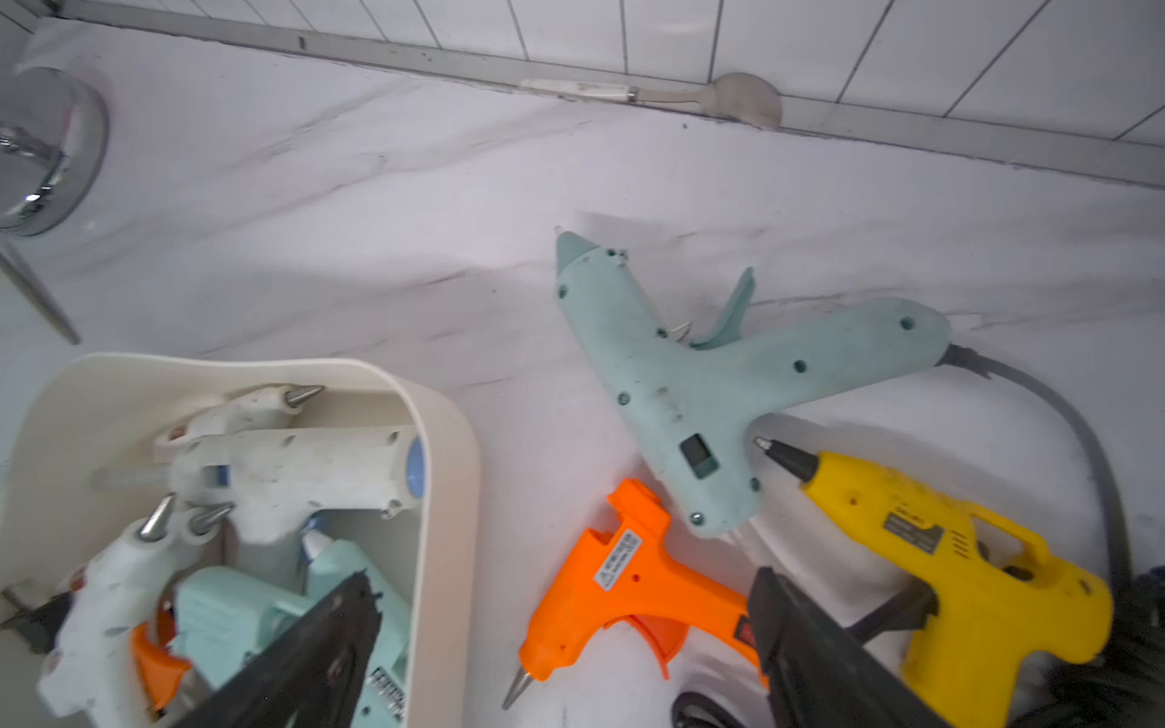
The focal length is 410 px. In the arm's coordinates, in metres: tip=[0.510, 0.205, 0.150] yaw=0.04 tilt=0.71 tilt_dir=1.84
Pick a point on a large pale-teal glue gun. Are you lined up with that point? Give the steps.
Large pale-teal glue gun: pixel (687, 384)
Where the gripper would land, going straight down: (613, 525)
Gap right in the picture ~ 0.038 m
Gap up in the picture ~ 0.063 m
Picture right, in the arm's axes = (cos(yaw), sin(yaw)) = (cos(0.04), sin(0.04)) = (0.999, 0.040)
Picture up, in the arm's axes = (-sin(yaw), cos(yaw)) = (-0.040, 0.999)
Move = gap right * picture right + gap up * picture up = 0.038 * (0.999, 0.040) + 0.063 * (-0.040, 0.999) = (0.035, 0.064) m
Goal = tip + move = (0.510, 0.205) + (0.035, 0.064) = (0.545, 0.269) m
Distance to move = sqrt(0.035**2 + 0.064**2) = 0.073 m
Lined up (within 0.02 m)? 0.073 >= 0.02, so no
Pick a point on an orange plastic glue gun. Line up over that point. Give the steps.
Orange plastic glue gun: pixel (630, 592)
Where the gripper would land, going straight down: (613, 525)
Gap right in the picture ~ 0.008 m
Gap up in the picture ~ -0.027 m
Picture right, in the arm's axes = (cos(yaw), sin(yaw)) = (cos(0.04), sin(0.04)) = (0.999, 0.040)
Picture up, in the arm's axes = (-sin(yaw), cos(yaw)) = (-0.040, 0.999)
Move = gap right * picture right + gap up * picture up = 0.008 * (0.999, 0.040) + (-0.027) * (-0.040, 0.999) = (0.009, -0.027) m
Goal = tip + move = (0.510, 0.205) + (0.009, -0.027) = (0.519, 0.178) m
Distance to move = sqrt(0.009**2 + (-0.027)**2) = 0.028 m
Already lined up (within 0.02 m)? 0.028 >= 0.02, so no
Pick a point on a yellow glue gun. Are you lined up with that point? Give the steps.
Yellow glue gun: pixel (946, 541)
Where the gripper would land, going straight down: (613, 525)
Gap right in the picture ~ 0.140 m
Gap up in the picture ~ 0.000 m
Picture right, in the arm's axes = (cos(yaw), sin(yaw)) = (cos(0.04), sin(0.04)) = (0.999, 0.040)
Picture up, in the arm's axes = (-sin(yaw), cos(yaw)) = (-0.040, 0.999)
Move = gap right * picture right + gap up * picture up = 0.140 * (0.999, 0.040) + 0.000 * (-0.040, 0.999) = (0.140, 0.006) m
Goal = tip + move = (0.510, 0.205) + (0.140, 0.006) = (0.650, 0.211) m
Distance to move = sqrt(0.140**2 + 0.006**2) = 0.140 m
Lined up (within 0.02 m)? 0.140 >= 0.02, so no
